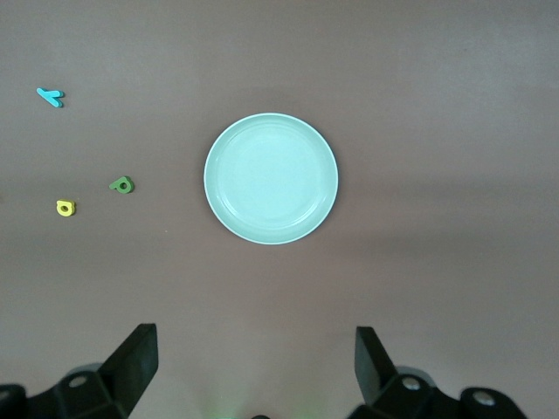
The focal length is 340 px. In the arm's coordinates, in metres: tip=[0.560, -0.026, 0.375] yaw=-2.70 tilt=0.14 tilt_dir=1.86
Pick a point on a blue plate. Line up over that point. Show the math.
Blue plate: at (271, 172)
Going straight down, the gripper lands at: (277, 188)
Offset right in the picture ≈ -0.008 m
Offset up in the picture ≈ 0.025 m
Picture right, in the arm's axes = (cos(yaw), sin(yaw)) = (cos(-2.70), sin(-2.70)) = (-0.904, -0.427)
Picture up, in the arm's axes = (-sin(yaw), cos(yaw)) = (0.427, -0.904)
Move = offset right · picture right + offset up · picture up = -0.008 · (-0.904, -0.427) + 0.025 · (0.427, -0.904) = (0.018, -0.019) m
New position = tip + move = (0.560, -0.026) + (0.018, -0.019) = (0.578, -0.045) m
Distance to move = √(0.018² + (-0.019)²) = 0.026 m
Already lined up (within 0.02 m)? 0.026 ≥ 0.02, so no
